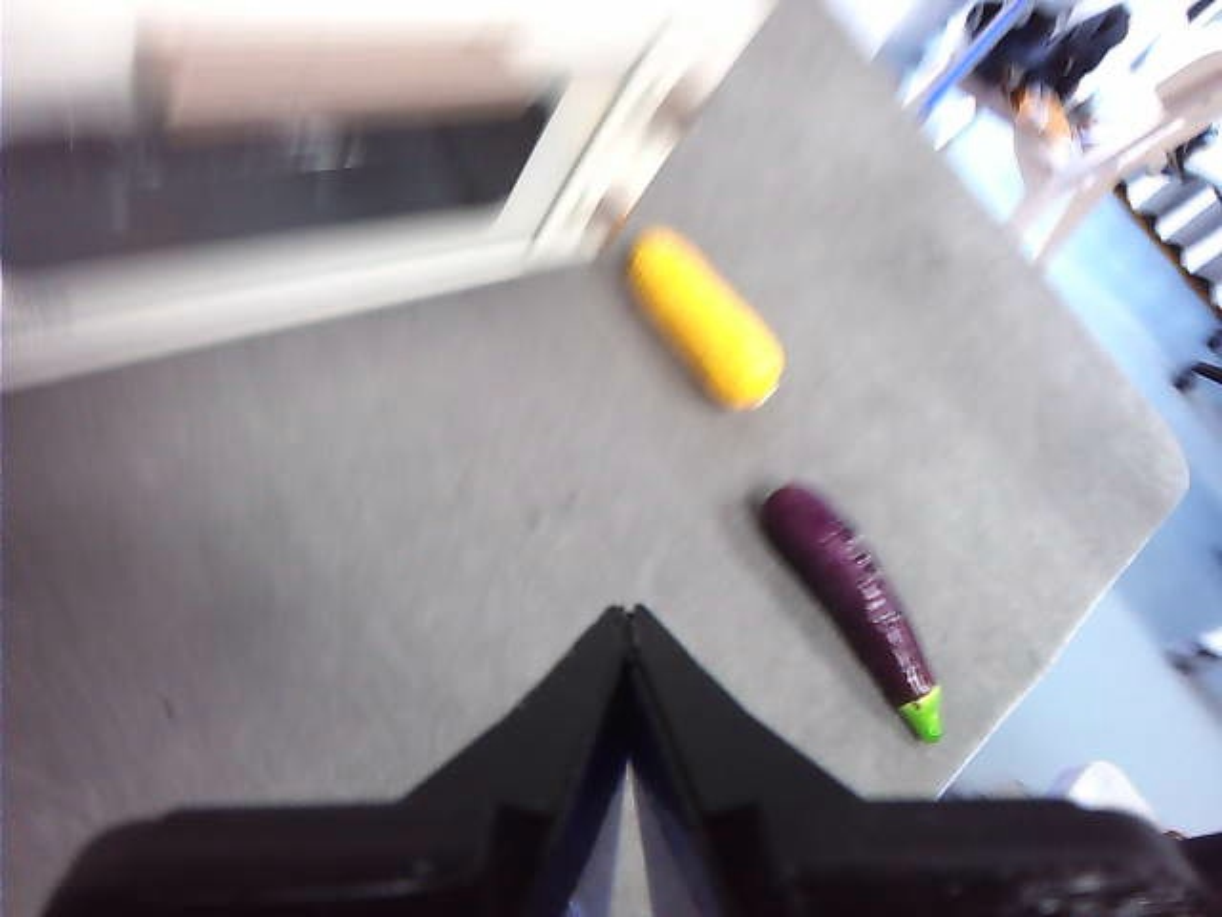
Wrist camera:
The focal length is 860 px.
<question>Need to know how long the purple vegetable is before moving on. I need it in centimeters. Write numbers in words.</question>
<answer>sixteen centimetres</answer>
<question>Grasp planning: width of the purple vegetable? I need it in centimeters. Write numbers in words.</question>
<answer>four centimetres</answer>
